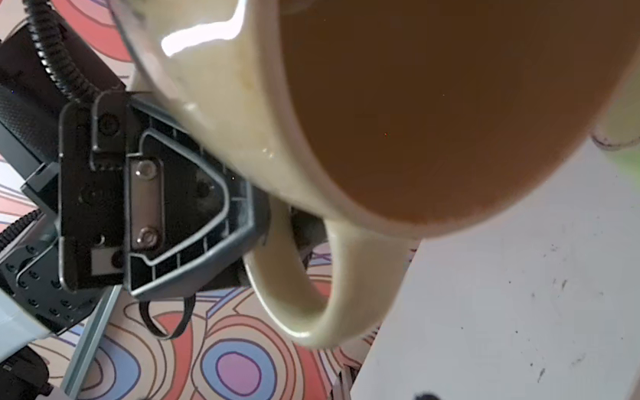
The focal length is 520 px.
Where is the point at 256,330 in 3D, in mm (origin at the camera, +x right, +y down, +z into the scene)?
(-103, 182, 811)

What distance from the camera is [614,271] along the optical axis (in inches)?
14.64

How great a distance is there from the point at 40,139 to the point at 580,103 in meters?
0.227

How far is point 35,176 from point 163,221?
5.03 inches

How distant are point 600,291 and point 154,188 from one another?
32.4 cm

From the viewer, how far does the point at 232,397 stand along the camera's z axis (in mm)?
830

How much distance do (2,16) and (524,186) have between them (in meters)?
0.801

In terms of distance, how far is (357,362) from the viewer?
0.819 m

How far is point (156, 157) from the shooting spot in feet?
0.559

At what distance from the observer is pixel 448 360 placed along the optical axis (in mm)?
536

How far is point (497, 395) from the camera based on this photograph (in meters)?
0.442

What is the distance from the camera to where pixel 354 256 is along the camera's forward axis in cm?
10.1

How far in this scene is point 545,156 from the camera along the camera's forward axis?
0.344 feet

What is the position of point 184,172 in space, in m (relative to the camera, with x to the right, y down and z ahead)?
(-0.046, -0.009, 0.170)

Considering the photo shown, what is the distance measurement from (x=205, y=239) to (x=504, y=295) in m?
0.390

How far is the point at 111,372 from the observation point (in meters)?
0.804

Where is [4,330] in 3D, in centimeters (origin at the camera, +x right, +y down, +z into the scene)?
(-20.2, 7.6, 32.4)
